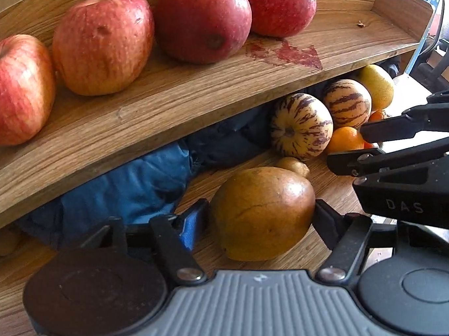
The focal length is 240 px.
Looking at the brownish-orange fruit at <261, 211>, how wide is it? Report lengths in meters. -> Around 0.054 meters.
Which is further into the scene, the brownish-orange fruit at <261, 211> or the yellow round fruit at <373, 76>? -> The yellow round fruit.
